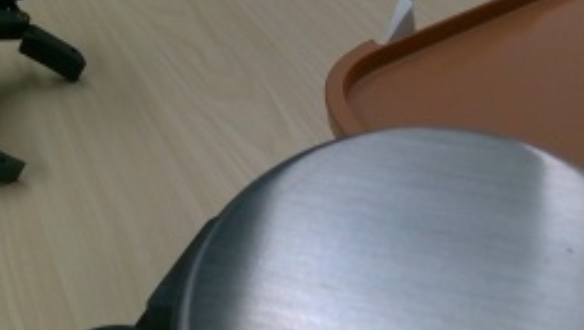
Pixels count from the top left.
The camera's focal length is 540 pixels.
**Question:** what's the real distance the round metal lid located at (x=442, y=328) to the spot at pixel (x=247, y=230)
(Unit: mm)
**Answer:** Straight line: 30 millimetres.

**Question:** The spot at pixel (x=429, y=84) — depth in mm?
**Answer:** Looks like 216 millimetres.

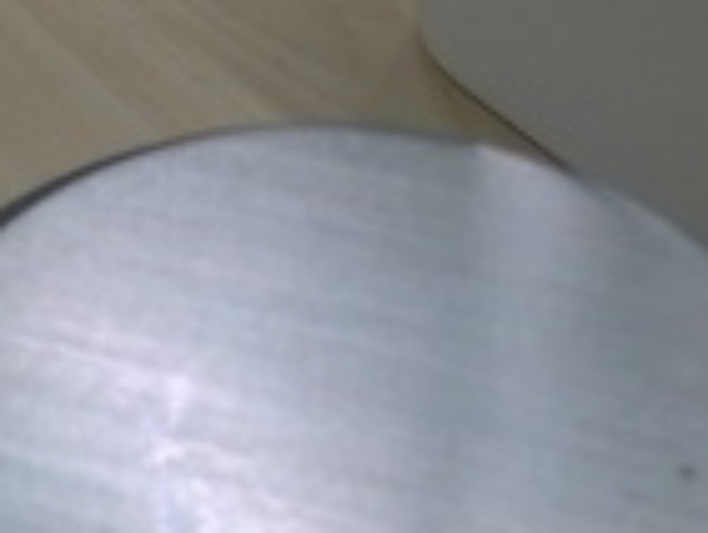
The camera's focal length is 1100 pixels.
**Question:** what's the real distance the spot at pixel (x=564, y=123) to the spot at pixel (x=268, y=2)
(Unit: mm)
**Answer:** Straight line: 87 millimetres.

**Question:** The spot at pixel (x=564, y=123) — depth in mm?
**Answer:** Looks like 227 millimetres.

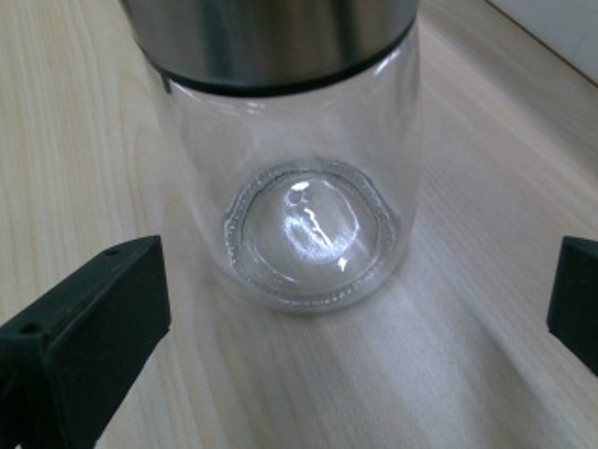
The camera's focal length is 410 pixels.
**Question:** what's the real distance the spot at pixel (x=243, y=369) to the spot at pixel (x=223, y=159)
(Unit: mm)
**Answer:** Straight line: 80 millimetres.

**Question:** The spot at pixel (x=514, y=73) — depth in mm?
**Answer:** Looks like 171 millimetres.

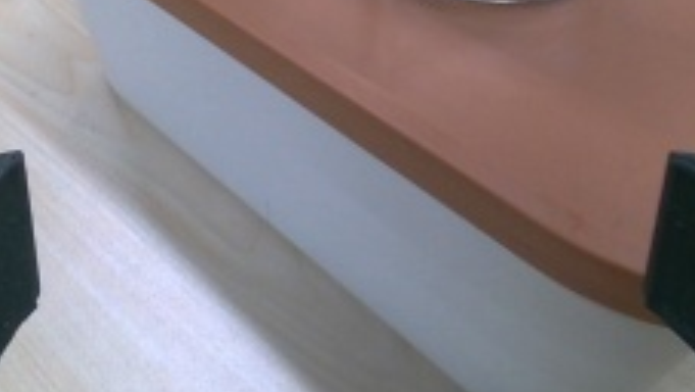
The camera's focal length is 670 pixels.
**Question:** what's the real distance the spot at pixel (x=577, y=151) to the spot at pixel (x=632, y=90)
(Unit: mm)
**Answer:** Straight line: 25 millimetres.

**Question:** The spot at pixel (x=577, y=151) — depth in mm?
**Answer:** Looks like 147 millimetres.

